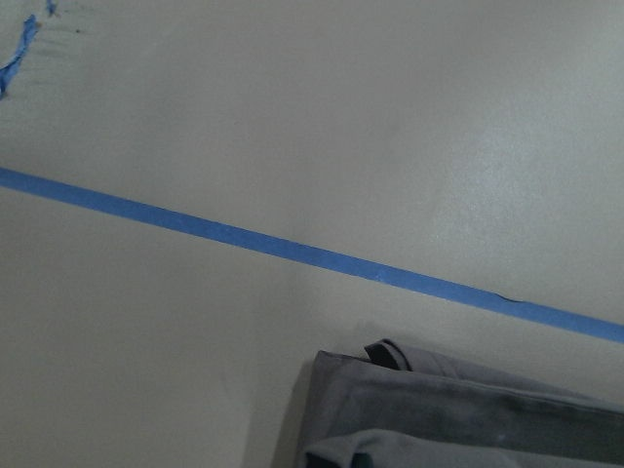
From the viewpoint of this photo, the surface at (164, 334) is 0.227 m away.
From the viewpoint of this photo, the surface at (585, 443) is 0.227 m away.
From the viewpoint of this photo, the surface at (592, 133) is 0.283 m away.
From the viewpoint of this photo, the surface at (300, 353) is 0.229 m away.
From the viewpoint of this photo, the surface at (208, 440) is 0.214 m away.
